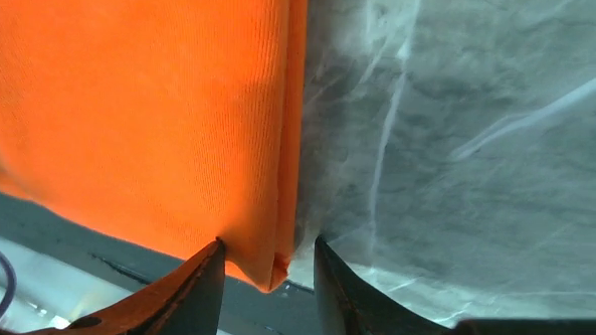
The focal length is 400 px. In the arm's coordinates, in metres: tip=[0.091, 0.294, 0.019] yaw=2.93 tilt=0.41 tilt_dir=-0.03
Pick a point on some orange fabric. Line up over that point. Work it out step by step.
Orange fabric: at (128, 93)
Spot straight below the gripper: (268, 251)
Error right in the picture: about -0.032 m
Error up in the picture: about 0.069 m
Picture right, in the arm's axes = (cos(yaw), sin(yaw)) = (cos(2.93), sin(2.93)) = (-0.978, 0.210)
Picture up, in the arm's axes = (-sin(yaw), cos(yaw)) = (-0.210, -0.978)
Move = error right * picture right + error up * picture up = -0.032 * (-0.978, 0.210) + 0.069 * (-0.210, -0.978) = (0.017, -0.074) m
Goal = tip + move = (0.091, 0.294) + (0.017, -0.074) = (0.108, 0.220) m
Distance to move = sqrt(0.017^2 + (-0.074)^2) = 0.076 m
Already lined up (within 0.02 m)? 0.076 >= 0.02, so no
